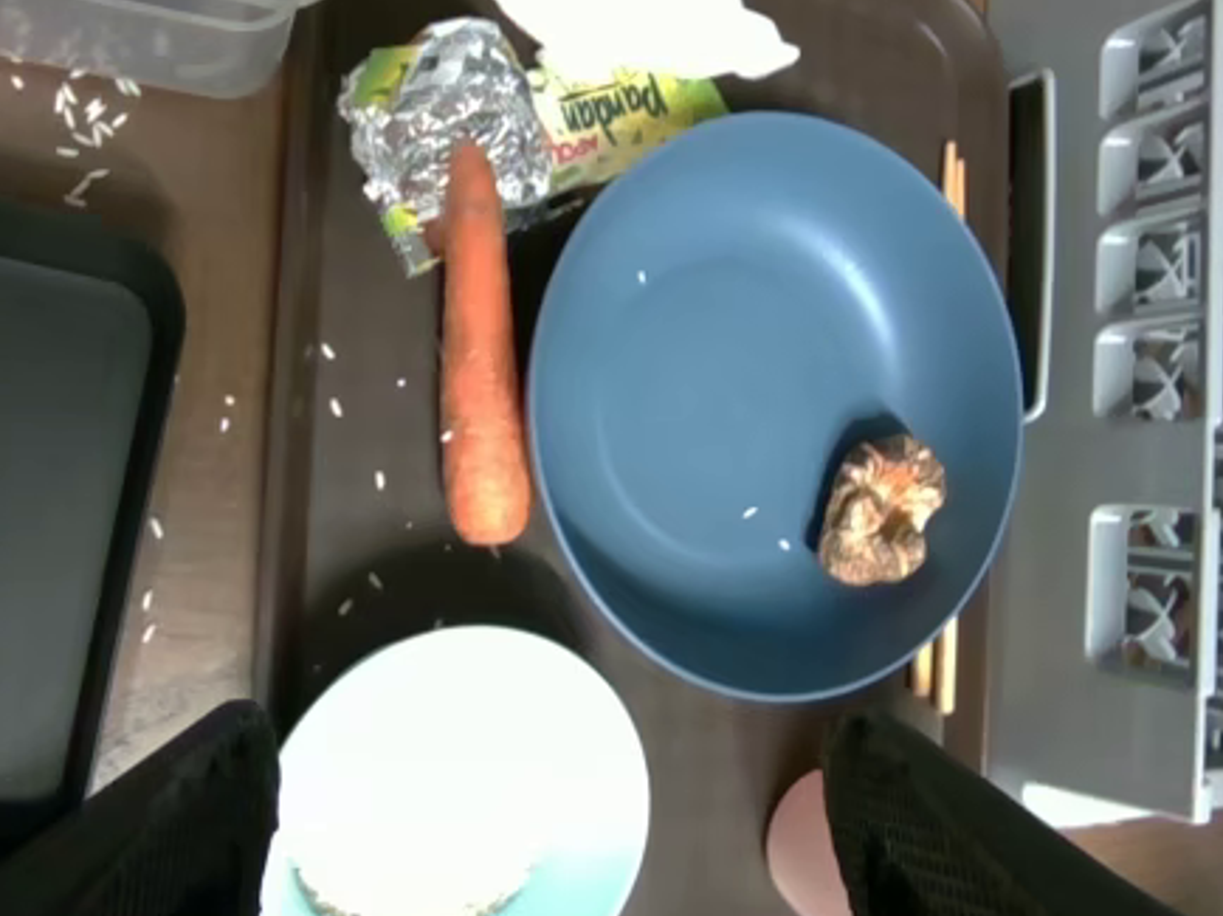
- With y measured upward from the image's bottom edge, which of the foil or the carrot comes first when sorting by y ascending?
1. the carrot
2. the foil
- 1
- After applying np.flipud to the image, which would appear higher, the foil or the carrot?
1. the carrot
2. the foil
- 1
